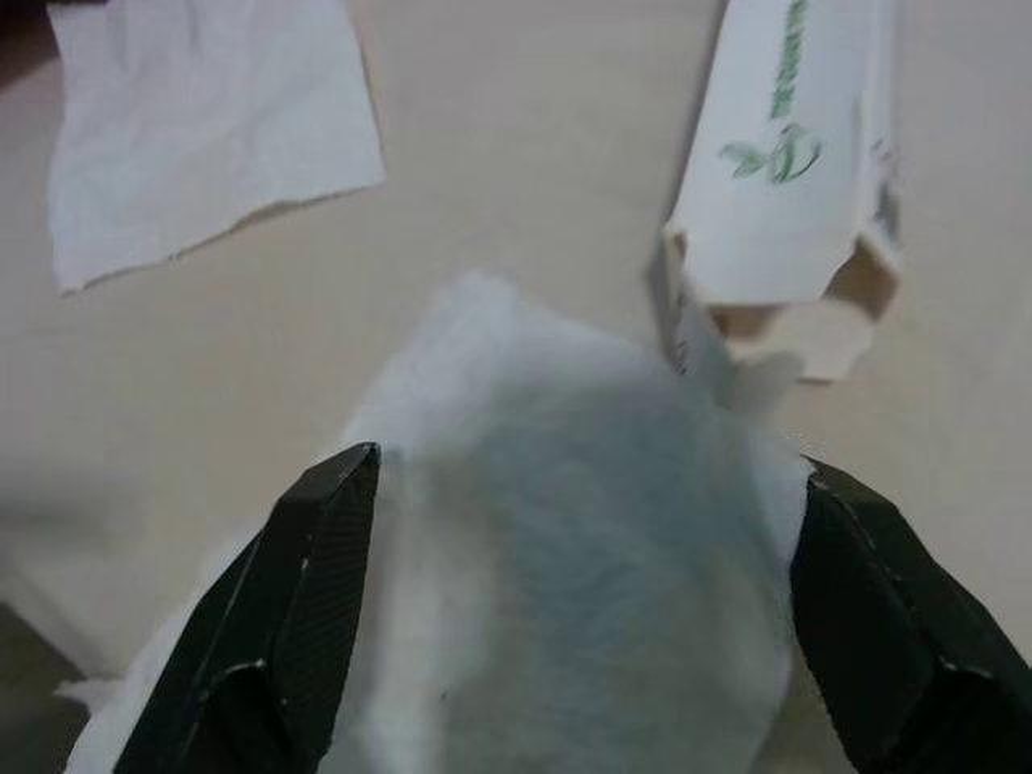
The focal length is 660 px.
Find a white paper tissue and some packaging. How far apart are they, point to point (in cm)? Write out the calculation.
White paper tissue: at (586, 531), depth ≈ 11.5 cm
Packaging: at (779, 234), depth ≈ 11.2 cm
Difference across the image ≈ 6.1 cm
Depth difference = 11.5 − 11.2 = 0.3 cm
Straight-line distance = √(difference across the image² + depth difference²) = √(6.1² + 0.3²) = 6.1 cm
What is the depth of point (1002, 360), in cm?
12.2
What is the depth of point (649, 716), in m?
0.100
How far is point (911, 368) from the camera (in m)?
0.123
